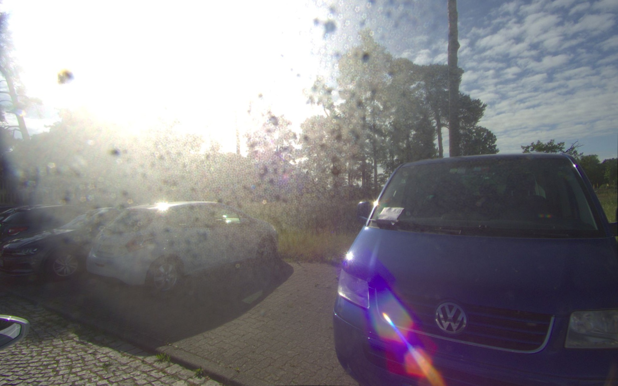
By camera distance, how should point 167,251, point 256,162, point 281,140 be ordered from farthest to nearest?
1. point 256,162
2. point 281,140
3. point 167,251

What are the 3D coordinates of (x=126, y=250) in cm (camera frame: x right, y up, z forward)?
(-286, -78, 496)

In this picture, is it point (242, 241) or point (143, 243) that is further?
point (242, 241)

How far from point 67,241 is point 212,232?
3.13m

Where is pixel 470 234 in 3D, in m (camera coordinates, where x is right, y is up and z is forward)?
(1.13, -0.24, 2.22)

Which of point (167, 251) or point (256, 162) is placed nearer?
point (167, 251)

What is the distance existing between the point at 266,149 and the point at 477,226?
2532 inches

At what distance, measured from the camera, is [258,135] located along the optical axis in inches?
2588

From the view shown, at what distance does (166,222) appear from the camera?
537 centimetres

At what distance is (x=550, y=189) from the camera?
416 cm

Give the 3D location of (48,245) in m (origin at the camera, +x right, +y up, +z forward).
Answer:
(-5.14, -0.88, 6.22)

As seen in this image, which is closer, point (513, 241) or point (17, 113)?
point (513, 241)

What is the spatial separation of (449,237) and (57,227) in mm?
8448

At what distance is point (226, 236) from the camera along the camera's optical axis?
625 cm

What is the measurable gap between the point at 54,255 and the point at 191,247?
122 inches

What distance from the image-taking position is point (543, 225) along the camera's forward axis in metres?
2.20

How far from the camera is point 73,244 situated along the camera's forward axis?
6.51 meters

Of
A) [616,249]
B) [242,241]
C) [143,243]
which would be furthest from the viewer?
[242,241]

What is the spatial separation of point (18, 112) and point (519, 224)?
133ft

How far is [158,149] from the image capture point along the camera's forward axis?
113 feet

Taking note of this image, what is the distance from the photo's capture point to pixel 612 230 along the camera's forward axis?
202 cm

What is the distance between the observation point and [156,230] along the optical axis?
16.9 feet

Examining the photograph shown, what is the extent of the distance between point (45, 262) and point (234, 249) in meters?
3.68
